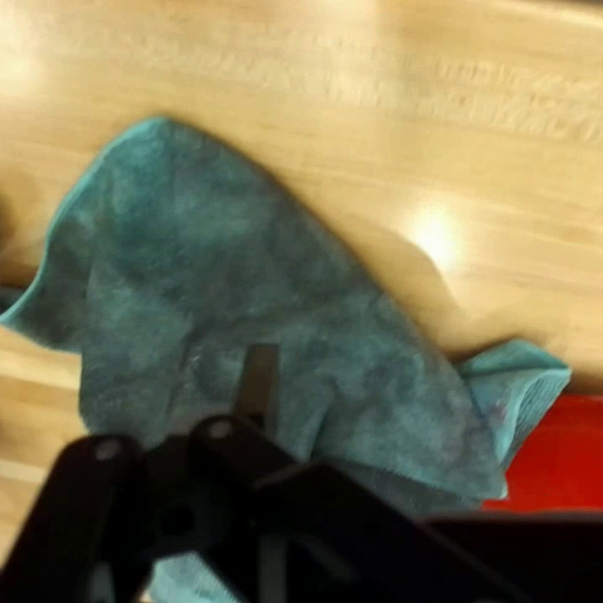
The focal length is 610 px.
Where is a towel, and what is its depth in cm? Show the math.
Location: (235, 276)
Edges: (53, 220), (484, 498)
Size in pixels = sqrt((484 - 53)^2 + (498 - 220)^2) = 513 px
True size ≈ 27.6 cm
Distance from the camera = focal length * true size / size in pixels = 610 * 27.6 / 513 = 32.8 cm
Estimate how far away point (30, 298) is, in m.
0.363
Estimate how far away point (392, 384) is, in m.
0.299
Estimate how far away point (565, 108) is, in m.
0.271
